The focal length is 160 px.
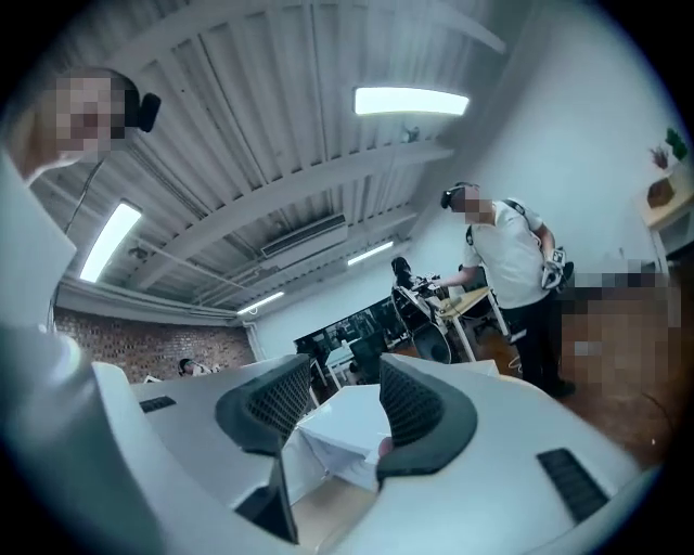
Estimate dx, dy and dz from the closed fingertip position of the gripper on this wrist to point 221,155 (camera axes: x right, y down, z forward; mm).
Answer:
(-1134, -1165, 999)

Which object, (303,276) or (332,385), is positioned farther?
(303,276)

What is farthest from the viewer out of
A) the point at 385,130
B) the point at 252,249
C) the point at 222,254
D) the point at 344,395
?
the point at 252,249

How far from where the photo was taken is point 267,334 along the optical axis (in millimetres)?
4250

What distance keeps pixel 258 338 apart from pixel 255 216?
388.0cm

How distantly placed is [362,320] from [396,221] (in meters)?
2.642

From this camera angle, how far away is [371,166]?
1773 millimetres

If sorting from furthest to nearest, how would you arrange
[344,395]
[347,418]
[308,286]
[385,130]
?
[308,286], [385,130], [344,395], [347,418]

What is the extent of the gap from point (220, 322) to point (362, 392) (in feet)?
14.750

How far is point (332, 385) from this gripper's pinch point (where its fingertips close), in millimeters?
4232

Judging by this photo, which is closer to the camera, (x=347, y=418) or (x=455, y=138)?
(x=347, y=418)

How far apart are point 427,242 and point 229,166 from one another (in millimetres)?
3944

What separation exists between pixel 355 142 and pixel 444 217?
2.225 m

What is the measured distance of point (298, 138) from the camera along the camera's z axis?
53.10 inches

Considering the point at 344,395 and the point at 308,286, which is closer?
the point at 344,395

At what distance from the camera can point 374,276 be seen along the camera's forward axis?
459.7 centimetres

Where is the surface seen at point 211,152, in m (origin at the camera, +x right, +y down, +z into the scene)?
(-1.225, -1.136, 1.048)

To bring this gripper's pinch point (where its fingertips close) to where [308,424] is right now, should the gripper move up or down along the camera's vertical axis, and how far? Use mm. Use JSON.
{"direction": "down", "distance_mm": 437}

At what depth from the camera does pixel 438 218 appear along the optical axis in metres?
2.985

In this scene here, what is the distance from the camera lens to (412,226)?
386.0cm

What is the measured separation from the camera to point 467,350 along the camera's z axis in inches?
62.67

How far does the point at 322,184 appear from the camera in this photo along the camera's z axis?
1.711 metres

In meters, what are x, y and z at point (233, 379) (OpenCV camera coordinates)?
(-0.053, 0.050, 0.061)

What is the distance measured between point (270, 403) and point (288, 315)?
15.270ft

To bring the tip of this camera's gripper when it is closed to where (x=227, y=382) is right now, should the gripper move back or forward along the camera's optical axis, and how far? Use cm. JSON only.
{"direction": "back", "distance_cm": 4.8}

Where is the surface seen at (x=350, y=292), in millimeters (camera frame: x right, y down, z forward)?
(178, 482, 4487)

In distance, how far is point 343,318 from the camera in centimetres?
433.2
